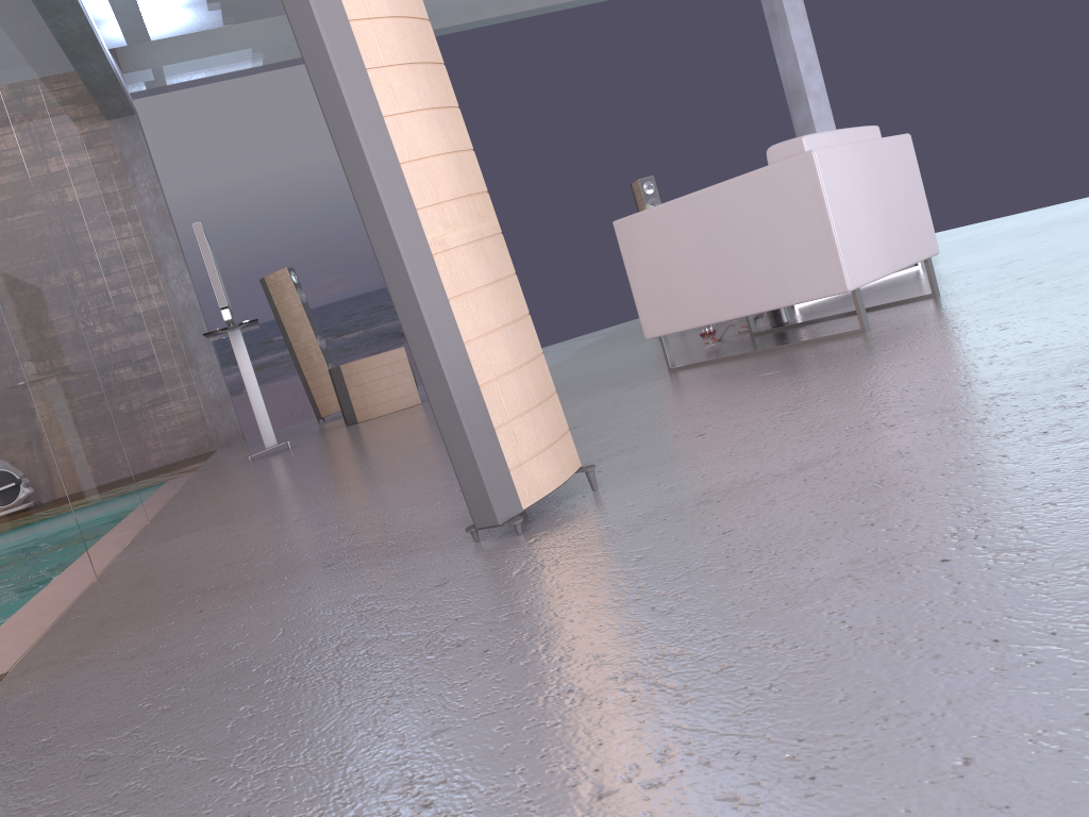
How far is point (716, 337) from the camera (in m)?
5.091
